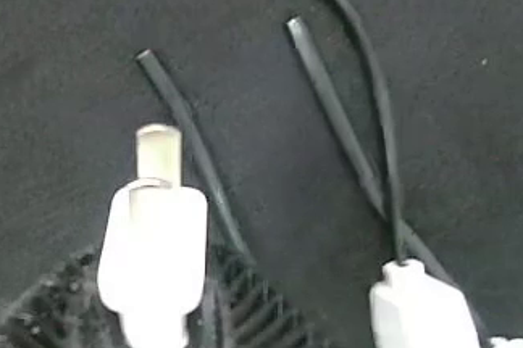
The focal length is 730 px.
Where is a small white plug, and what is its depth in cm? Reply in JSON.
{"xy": [152, 258], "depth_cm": 12.1}
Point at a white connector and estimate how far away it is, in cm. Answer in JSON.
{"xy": [430, 347], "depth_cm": 21.3}
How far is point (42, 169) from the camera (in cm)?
20.0
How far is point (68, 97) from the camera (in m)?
0.198
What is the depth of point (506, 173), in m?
0.239
